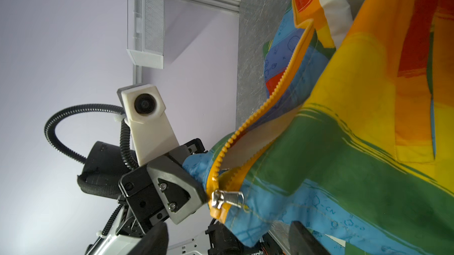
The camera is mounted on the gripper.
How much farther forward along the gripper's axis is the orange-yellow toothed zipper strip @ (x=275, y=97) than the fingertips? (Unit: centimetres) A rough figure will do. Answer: ~7 cm
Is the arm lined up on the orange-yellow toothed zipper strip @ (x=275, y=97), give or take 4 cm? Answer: No
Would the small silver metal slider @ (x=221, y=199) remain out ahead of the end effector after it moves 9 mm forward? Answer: Yes
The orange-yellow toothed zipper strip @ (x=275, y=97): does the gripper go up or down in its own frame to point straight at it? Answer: Up
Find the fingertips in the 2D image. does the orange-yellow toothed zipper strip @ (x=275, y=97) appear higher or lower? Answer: Higher
